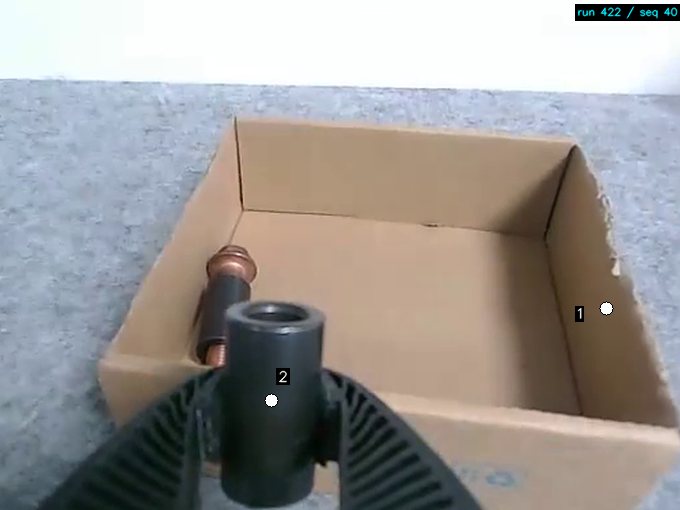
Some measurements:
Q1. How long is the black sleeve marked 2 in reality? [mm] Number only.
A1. 40

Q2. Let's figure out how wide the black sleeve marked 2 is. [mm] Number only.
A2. 21

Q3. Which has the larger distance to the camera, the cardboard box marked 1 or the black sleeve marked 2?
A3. cardboard box

